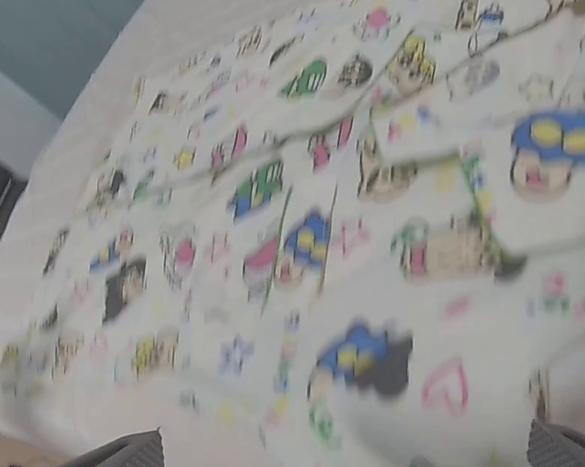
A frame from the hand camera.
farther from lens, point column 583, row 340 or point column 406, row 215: point column 406, row 215
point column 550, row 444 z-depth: 78 mm
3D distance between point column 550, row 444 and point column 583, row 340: 84 mm
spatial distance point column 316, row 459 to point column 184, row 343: 126 mm
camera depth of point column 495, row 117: 216 mm
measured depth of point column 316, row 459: 170 mm
